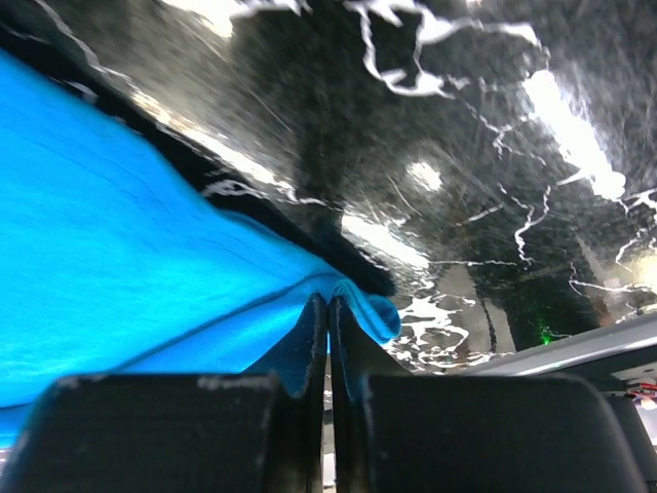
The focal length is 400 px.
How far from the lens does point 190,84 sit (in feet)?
0.287

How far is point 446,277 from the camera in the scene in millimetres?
162

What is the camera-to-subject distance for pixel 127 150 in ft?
0.337

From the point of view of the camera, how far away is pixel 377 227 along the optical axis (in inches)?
5.23

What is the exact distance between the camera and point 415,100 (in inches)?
3.66

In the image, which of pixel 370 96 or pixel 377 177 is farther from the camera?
pixel 377 177

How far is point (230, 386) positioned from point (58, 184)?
10.6cm

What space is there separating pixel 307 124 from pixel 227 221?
0.149 feet

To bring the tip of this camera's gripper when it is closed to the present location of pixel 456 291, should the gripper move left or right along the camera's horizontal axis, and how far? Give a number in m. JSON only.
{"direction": "right", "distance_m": 0.055}

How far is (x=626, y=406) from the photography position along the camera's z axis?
26.4cm

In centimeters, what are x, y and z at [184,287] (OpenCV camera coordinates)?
(-5.9, 1.4, 16.0)

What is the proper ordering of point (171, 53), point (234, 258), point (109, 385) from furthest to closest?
point (234, 258) → point (171, 53) → point (109, 385)

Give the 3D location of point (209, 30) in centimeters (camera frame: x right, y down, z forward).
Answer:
(-2.4, -4.3, 7.8)

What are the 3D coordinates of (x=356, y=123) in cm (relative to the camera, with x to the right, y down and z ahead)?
(0.6, -3.1, 9.8)

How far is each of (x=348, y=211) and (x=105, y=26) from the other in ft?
0.247

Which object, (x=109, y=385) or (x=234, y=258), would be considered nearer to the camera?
(x=109, y=385)

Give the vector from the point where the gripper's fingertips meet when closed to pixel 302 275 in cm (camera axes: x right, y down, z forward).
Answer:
(-1.0, -1.0, 0.8)

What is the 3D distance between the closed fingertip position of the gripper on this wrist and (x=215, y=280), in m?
0.045

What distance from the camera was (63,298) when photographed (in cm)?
16.0

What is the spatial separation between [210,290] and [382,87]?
108mm

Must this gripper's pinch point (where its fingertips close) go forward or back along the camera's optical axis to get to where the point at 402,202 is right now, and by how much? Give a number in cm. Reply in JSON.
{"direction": "back", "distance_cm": 2.6}

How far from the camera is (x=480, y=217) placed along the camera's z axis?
0.130 metres

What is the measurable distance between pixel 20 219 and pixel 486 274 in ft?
0.535

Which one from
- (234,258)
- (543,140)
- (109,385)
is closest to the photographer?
(109,385)

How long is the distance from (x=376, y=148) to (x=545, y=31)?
0.044 metres

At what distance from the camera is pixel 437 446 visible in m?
0.030

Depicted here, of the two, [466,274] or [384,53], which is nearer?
[384,53]
